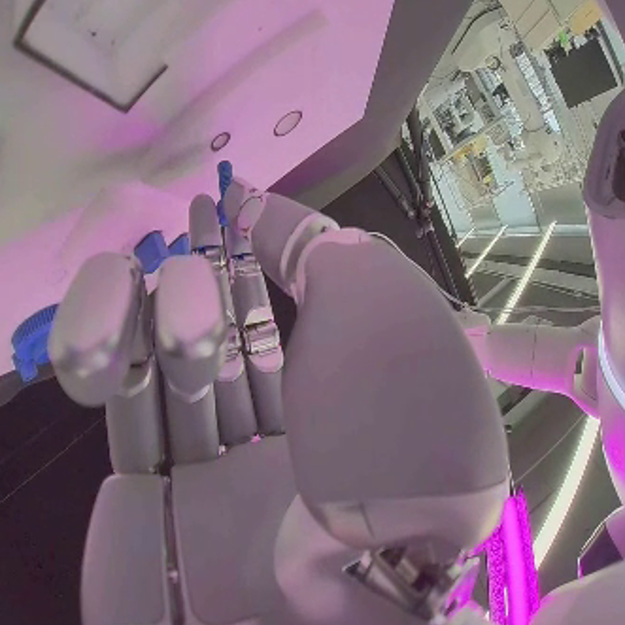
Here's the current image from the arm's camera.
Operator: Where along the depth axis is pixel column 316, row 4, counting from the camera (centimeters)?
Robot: 7.5
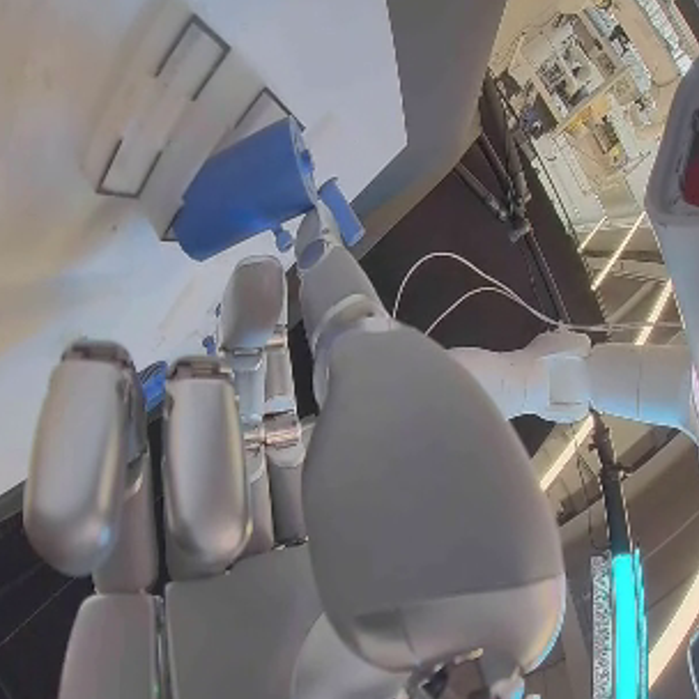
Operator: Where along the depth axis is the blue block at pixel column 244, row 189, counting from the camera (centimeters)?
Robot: 10.2
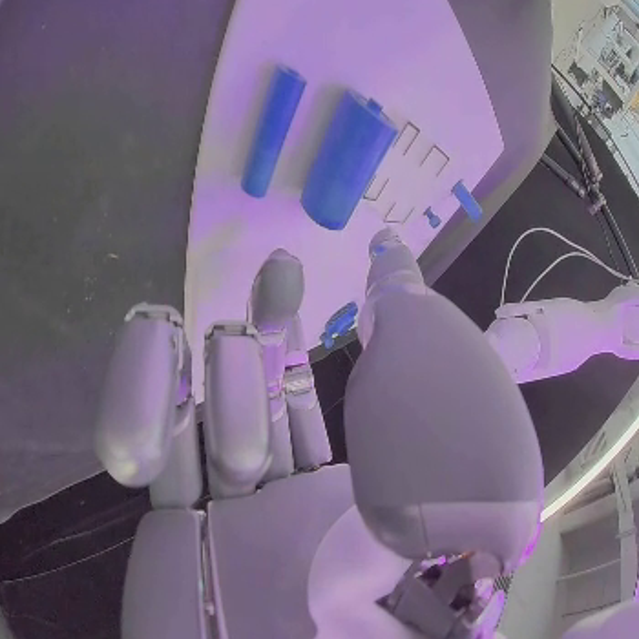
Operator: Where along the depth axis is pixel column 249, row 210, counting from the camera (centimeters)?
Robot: 13.5
